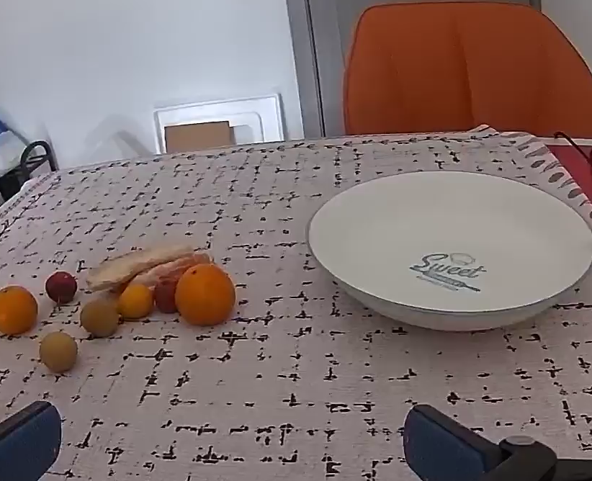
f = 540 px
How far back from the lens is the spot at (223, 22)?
1763 mm

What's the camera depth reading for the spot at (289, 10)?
1721 mm

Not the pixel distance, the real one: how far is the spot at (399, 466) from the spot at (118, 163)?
599 mm

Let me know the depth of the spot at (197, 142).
1913 mm

